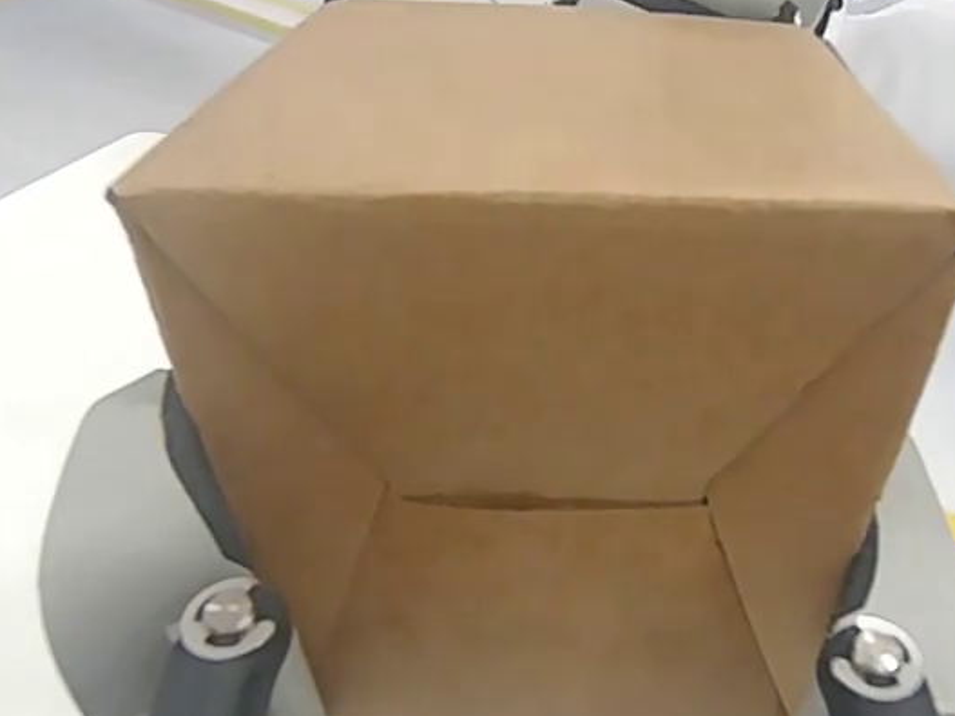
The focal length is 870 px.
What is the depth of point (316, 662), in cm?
12.0
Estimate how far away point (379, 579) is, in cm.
11.5
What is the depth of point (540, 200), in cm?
8.2
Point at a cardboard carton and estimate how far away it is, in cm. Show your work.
Location: (553, 332)
Edges: (171, 358), (921, 382)
Size in pixels = sqrt((921 - 171)^2 + (382 - 358)^2) = 750 px
Physical size: about 8.2 cm
Depth = focal length * physical size / size in pixels = 870 * 8.2 / 750 = 9.5 cm
